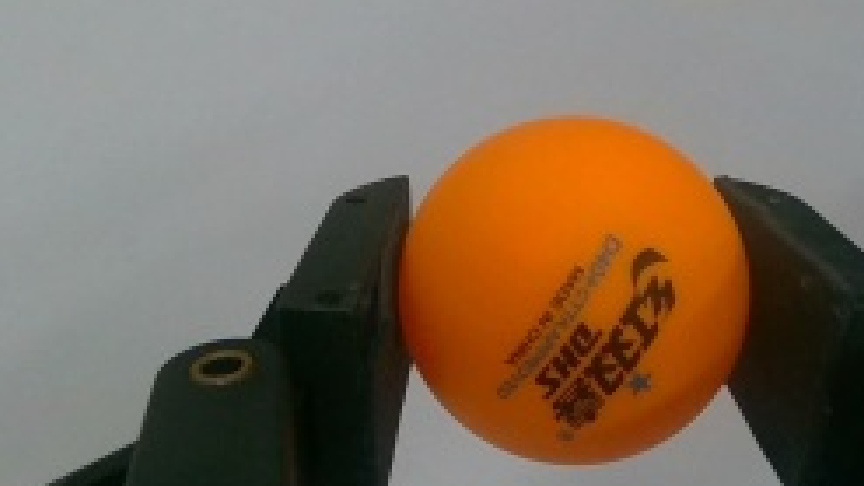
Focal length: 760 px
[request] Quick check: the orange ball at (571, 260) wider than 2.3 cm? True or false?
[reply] true
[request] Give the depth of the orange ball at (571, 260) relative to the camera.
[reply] 8.1 cm
